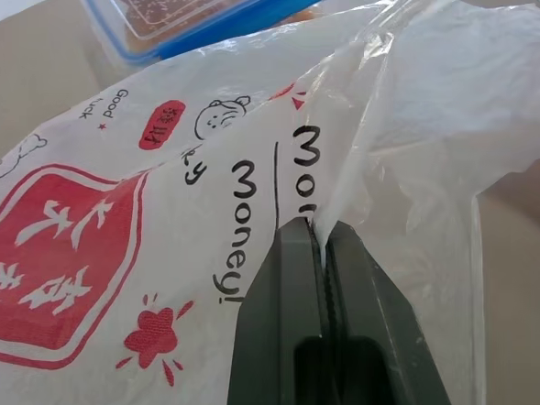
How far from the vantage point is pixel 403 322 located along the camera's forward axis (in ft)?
0.204

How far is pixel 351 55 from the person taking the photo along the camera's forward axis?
0.119m

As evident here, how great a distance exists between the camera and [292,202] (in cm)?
10.5

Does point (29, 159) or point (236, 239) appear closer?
point (236, 239)

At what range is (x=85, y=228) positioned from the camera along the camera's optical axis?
6.06 inches

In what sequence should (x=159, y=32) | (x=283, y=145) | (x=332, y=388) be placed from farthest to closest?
(x=159, y=32) > (x=283, y=145) > (x=332, y=388)

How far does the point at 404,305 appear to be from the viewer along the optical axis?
0.215 ft

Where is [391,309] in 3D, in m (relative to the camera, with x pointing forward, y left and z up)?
(0.064, -0.022, -0.019)

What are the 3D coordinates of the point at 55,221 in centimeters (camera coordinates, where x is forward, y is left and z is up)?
(16.3, 9.7, -0.8)

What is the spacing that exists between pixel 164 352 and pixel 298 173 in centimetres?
7.7

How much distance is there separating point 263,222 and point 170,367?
0.205 feet

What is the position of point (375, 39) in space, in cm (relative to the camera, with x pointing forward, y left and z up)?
(11.9, -3.5, 5.4)

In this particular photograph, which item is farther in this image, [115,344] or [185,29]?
[185,29]

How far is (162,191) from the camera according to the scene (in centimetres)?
13.6

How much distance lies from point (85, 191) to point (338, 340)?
146 millimetres

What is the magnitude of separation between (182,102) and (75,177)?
2.49 inches

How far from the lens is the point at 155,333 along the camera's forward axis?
125mm

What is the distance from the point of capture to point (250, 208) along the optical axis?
0.371ft

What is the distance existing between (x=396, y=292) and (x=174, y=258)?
8.3 cm

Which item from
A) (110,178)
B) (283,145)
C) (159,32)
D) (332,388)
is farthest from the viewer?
(159,32)

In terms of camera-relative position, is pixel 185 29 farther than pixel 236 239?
Yes

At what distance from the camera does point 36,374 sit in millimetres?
134

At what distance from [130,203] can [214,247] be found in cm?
4.6
